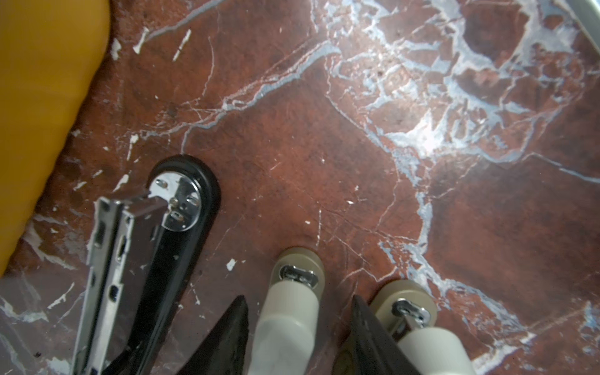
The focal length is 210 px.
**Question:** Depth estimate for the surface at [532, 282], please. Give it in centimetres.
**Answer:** 10.0 centimetres

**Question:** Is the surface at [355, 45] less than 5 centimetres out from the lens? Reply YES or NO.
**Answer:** NO

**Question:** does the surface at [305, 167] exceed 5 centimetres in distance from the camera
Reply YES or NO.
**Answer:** YES

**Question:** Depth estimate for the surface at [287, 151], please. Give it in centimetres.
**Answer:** 10.3 centimetres

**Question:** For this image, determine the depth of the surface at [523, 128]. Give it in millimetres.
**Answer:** 89 millimetres

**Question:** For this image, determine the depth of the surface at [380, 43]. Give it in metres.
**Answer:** 0.090 metres

